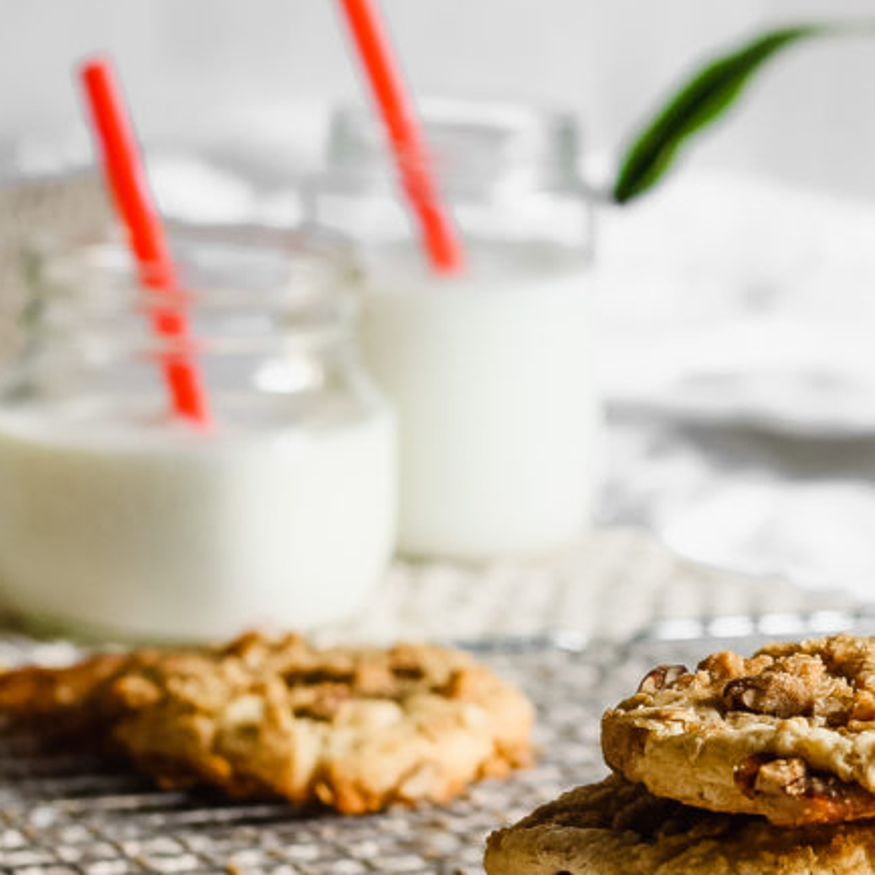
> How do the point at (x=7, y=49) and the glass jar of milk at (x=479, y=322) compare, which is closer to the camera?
glass jar of milk at (x=479, y=322)
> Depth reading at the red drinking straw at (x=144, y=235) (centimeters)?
96.0
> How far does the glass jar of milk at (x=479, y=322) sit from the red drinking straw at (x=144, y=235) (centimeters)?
12.2
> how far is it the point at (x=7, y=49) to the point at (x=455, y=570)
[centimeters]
45.6
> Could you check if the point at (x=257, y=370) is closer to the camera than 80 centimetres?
no
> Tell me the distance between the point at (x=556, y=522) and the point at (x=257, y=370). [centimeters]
12.1
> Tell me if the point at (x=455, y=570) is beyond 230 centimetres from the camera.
no
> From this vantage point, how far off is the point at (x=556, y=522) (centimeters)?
107.6
